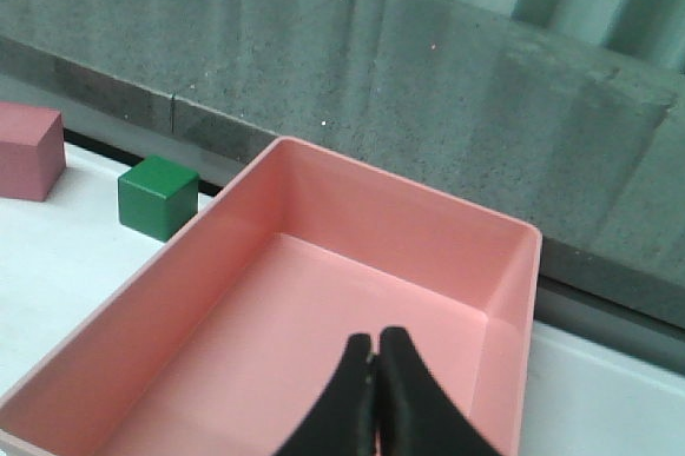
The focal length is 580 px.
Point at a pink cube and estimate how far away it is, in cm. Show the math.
Position in the image: (32, 156)
Endpoints: (33, 106), (33, 199)
Size in pixels = 199 - 106 = 93 px
Actual size ≈ 8.5 cm
Depth = focal length * actual size / size in pixels = 580 * 8.5 / 93 = 53.0 cm
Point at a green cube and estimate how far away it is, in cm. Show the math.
Position in the image: (158, 191)
Endpoints: (142, 232), (171, 161)
Size in pixels = sqrt((171 - 142)^2 + (232 - 161)^2) = 77 px
Actual size ≈ 6.8 cm
Depth = focal length * actual size / size in pixels = 580 * 6.8 / 77 = 51.2 cm
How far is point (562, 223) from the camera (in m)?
0.517
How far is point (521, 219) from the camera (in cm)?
50.5
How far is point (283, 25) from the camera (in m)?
0.748
